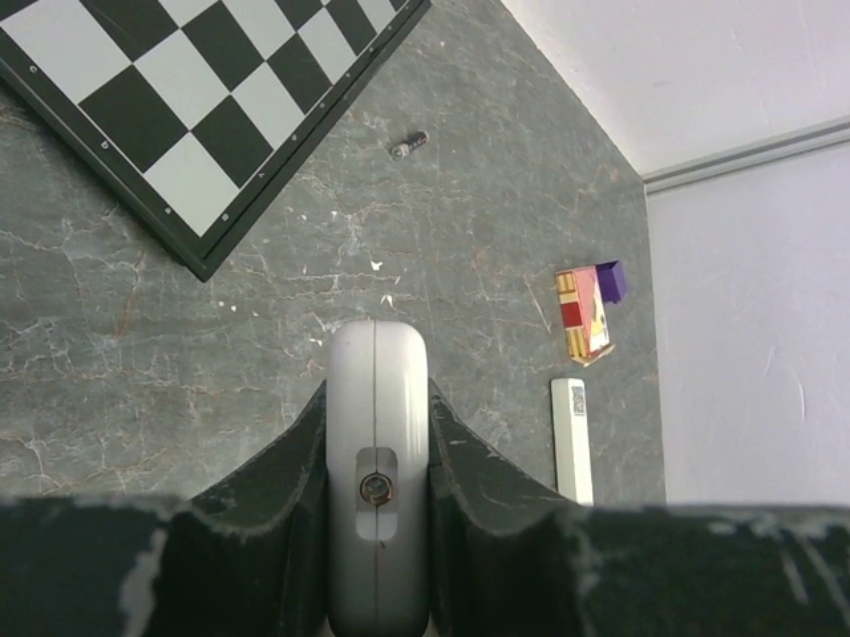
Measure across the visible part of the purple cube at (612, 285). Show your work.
Real size ≈ 4.9 cm
Edges: (608, 261), (616, 303)
Apparent size = sqrt((616 - 608)^2 + (303 - 261)^2) = 43 px
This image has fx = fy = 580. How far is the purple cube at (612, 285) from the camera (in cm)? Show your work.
Depth = focal length * real size / apparent size = 580 * 4.9 / 43 = 66.1 cm
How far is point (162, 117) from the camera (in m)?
0.26
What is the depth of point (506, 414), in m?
0.48
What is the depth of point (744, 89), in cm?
73.3
